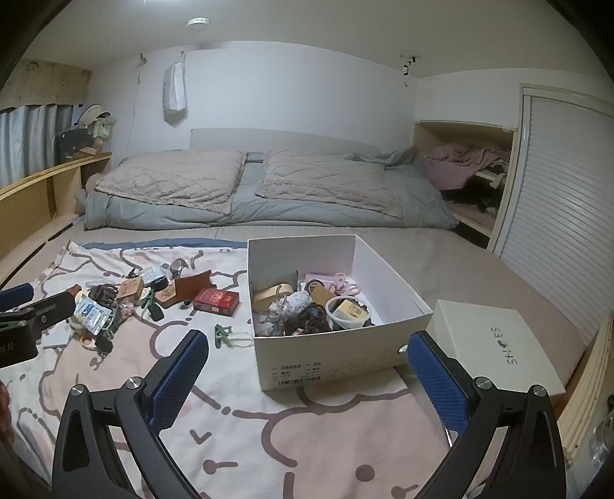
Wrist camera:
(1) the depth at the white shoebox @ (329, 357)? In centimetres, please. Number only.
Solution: 30
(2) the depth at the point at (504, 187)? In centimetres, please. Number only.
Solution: 73
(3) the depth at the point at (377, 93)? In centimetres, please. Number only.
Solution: 116
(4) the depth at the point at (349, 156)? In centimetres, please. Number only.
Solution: 126
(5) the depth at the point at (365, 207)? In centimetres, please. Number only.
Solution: 102
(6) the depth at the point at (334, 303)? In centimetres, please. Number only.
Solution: 43
